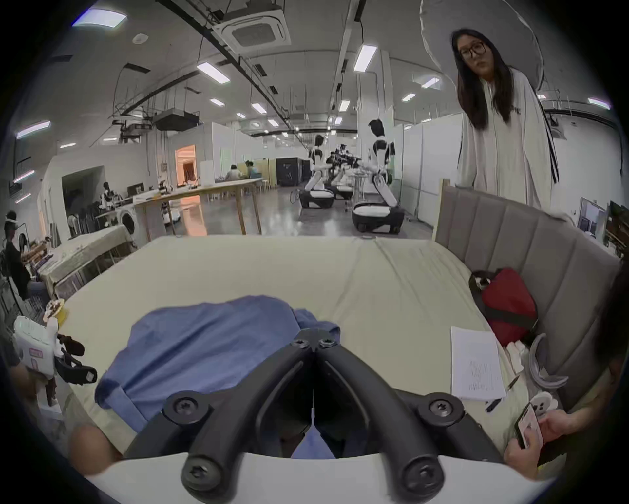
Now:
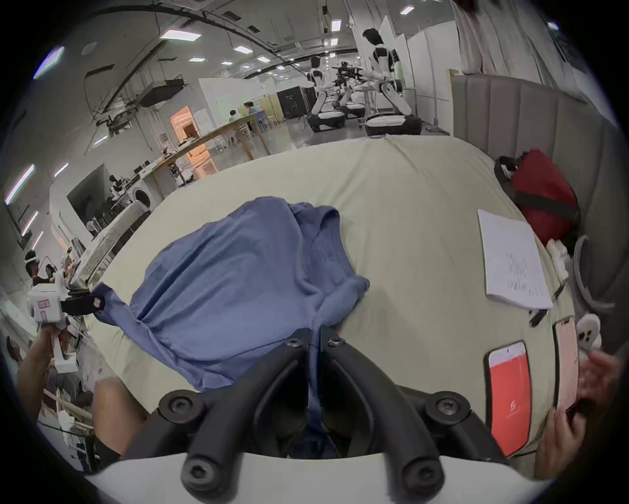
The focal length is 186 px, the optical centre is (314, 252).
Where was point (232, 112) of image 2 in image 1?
[232, 167]
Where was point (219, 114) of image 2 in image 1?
[220, 164]
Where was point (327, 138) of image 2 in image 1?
[314, 216]
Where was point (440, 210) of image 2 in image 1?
[421, 329]
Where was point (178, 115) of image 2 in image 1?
[183, 151]
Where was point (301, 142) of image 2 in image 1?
[289, 215]
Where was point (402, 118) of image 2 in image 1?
[387, 210]
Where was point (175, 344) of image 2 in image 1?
hidden
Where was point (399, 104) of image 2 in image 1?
[387, 195]
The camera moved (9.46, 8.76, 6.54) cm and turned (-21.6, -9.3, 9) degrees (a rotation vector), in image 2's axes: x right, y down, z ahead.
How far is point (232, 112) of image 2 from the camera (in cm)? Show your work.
Match in image 1: (232, 167)
Lens distortion: too large to triangulate
Depth by eye ≈ 460.4 cm
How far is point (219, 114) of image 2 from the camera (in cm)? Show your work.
Match in image 1: (220, 164)
Lens distortion: too large to triangulate
Depth by eye ≈ 506.8 cm
